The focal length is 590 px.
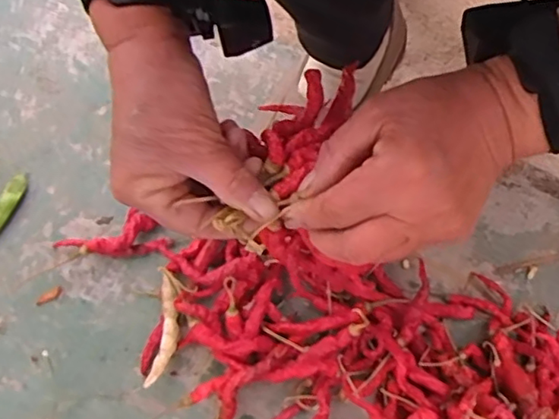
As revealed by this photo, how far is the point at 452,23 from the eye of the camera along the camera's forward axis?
693mm

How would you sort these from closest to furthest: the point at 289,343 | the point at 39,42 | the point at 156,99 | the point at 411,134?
the point at 411,134 → the point at 156,99 → the point at 289,343 → the point at 39,42

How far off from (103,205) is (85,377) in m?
0.144

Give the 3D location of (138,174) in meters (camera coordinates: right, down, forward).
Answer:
(-0.067, -0.016, 0.288)

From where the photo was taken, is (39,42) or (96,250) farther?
(39,42)

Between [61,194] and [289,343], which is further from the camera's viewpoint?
[61,194]

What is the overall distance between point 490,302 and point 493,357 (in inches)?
1.76

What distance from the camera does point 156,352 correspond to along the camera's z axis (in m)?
0.449

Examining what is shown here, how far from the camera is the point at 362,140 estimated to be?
0.894ft

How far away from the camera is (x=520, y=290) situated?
0.447 meters

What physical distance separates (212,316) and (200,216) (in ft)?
0.524

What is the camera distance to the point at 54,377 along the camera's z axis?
459 millimetres

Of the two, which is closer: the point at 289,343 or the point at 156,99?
the point at 156,99

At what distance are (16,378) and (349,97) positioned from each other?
0.336 m

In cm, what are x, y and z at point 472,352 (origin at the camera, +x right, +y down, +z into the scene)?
(14.1, 10.4, 41.2)

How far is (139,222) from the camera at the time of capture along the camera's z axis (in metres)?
0.487

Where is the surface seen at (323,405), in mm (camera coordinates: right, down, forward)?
(32, 139, 407)

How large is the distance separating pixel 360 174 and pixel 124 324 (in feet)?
0.936

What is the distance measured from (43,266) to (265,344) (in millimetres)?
204

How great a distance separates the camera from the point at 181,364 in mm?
452

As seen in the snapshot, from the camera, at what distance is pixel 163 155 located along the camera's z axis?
0.286 meters

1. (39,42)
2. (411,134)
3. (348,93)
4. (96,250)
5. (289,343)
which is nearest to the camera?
(411,134)

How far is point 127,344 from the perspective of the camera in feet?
1.514
